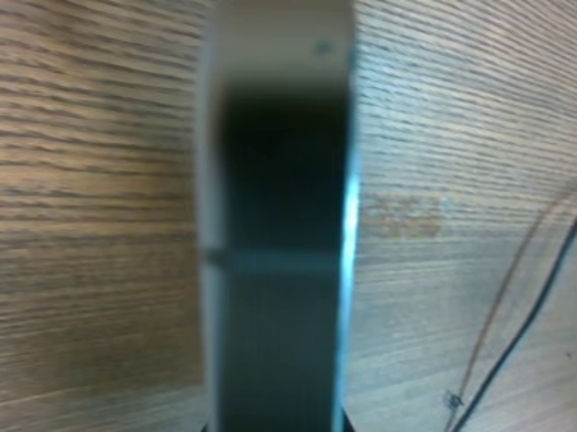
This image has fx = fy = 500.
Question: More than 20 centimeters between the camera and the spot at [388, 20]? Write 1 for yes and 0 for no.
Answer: 0

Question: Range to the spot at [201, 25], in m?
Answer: Estimated at 0.112 meters.

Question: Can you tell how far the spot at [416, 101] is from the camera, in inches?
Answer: The camera is 6.3 inches from the spot at [416, 101].

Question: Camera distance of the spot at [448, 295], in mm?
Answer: Somewhere near 219 millimeters.

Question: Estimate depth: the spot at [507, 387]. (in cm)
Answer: 30.4 centimeters or so.

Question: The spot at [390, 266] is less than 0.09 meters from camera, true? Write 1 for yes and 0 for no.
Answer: 0

